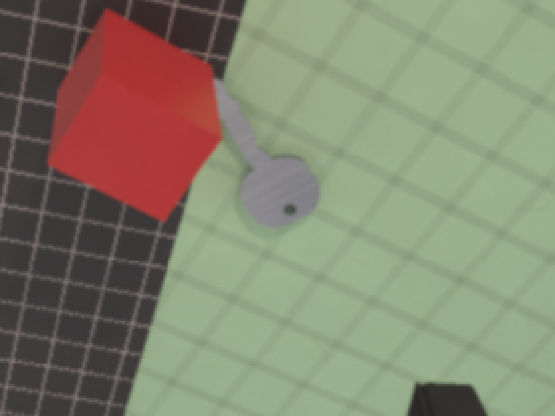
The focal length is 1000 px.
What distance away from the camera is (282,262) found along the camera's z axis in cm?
33.4

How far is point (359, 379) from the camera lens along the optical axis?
0.36 m

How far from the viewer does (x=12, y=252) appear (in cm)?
31.9

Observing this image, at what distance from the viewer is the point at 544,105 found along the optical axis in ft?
1.03

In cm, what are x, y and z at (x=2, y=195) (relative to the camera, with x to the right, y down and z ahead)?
(-8.6, -0.4, 30.7)

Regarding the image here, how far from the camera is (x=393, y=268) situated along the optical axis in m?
0.34

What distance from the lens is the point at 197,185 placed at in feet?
1.03

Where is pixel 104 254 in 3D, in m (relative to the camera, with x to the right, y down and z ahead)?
(-0.057, 0.015, 0.323)

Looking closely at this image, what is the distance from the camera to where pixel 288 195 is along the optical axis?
316mm

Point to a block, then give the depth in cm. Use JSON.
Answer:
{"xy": [135, 117], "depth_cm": 25.0}

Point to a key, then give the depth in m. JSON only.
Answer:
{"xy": [268, 171], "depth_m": 0.311}

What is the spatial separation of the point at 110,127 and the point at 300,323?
126 millimetres

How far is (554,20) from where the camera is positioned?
301 mm
